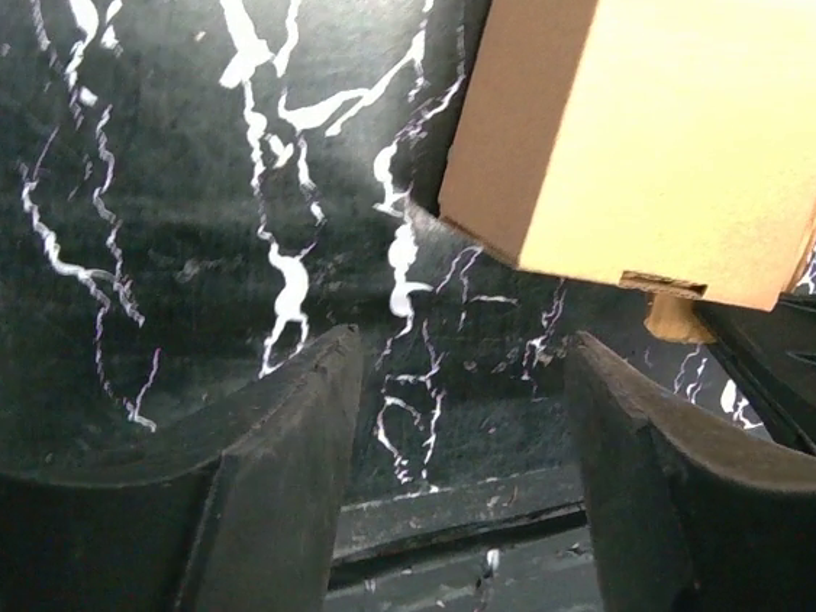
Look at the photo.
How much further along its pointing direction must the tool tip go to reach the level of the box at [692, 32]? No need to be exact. 48 mm
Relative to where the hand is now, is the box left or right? Right
